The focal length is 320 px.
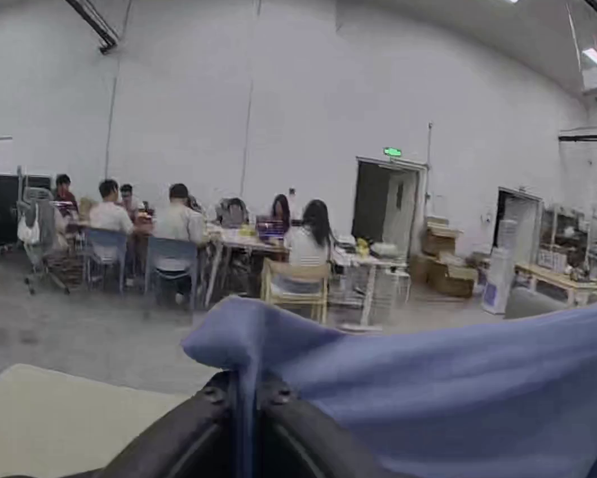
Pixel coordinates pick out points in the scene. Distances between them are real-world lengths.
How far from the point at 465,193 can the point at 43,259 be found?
7.474m

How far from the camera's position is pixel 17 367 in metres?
0.864

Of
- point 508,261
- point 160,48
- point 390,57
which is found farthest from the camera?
point 390,57

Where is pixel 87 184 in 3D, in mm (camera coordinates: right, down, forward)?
(-3849, -1029, 4958)

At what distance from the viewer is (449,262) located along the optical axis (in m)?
5.026

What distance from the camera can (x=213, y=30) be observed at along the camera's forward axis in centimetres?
497.6

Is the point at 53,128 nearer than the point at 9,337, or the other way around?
the point at 9,337

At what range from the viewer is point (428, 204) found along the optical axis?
6257 mm

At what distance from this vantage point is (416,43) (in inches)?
224.92

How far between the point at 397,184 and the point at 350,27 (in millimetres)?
3376

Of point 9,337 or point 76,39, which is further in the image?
point 76,39

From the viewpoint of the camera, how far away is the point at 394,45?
5.642 meters

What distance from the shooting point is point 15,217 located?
373.8 centimetres

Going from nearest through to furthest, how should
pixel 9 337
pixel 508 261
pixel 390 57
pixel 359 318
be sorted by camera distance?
pixel 9 337
pixel 359 318
pixel 508 261
pixel 390 57

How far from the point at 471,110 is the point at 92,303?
7.677 meters

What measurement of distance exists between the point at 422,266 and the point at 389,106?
3.066m

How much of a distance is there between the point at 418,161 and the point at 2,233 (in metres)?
7.526

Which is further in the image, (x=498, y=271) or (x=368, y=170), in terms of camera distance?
(x=368, y=170)

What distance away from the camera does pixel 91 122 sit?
479.3cm

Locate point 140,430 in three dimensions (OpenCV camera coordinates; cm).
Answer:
(-46.6, 60.0, 79.2)

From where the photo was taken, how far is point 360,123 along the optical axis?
18.890ft

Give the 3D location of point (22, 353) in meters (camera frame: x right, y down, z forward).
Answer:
(-1.894, 0.826, 1.569)

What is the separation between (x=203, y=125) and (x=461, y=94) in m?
5.453
